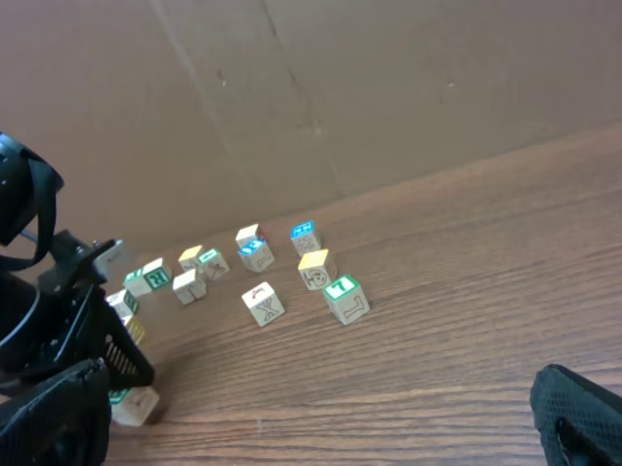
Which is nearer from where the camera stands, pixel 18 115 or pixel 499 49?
pixel 499 49

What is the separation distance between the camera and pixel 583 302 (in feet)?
0.993

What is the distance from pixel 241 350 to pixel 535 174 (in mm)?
389

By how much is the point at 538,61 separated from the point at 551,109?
0.210 feet

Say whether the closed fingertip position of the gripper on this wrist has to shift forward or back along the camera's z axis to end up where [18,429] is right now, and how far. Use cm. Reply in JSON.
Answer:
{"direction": "back", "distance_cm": 2.5}

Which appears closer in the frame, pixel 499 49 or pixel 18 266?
pixel 18 266

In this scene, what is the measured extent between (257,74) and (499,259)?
40.4cm

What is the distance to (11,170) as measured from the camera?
0.279m

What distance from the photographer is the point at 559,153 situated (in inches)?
19.77

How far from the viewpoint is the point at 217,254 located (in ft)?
1.888

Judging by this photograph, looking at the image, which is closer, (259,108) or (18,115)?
(259,108)

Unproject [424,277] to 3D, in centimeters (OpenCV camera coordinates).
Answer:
(11.1, 4.4, 40.5)

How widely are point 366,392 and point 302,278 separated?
0.197 m

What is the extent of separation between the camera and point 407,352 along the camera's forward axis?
334 millimetres

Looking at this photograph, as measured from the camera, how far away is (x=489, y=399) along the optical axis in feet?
0.886

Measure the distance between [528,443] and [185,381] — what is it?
30.8 cm

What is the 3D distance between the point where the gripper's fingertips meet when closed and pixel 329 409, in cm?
24.3

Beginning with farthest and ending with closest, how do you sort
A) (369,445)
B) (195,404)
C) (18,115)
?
(18,115) → (195,404) → (369,445)

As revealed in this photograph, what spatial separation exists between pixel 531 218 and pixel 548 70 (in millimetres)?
217

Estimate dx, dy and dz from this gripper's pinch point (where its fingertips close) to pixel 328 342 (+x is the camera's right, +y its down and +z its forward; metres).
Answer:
(0.012, 0.065, 0.288)

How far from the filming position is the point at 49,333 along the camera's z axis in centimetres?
30.5

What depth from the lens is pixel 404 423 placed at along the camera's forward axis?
281 mm

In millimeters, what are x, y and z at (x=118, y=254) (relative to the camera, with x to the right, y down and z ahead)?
(-168, 19, 377)

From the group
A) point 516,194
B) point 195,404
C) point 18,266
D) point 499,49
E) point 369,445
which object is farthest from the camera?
point 499,49

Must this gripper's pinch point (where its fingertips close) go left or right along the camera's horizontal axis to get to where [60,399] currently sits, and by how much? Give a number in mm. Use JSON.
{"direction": "left", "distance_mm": 51}

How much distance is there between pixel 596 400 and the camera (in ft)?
0.238

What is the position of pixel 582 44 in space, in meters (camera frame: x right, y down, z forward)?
(0.323, -0.225, 0.478)
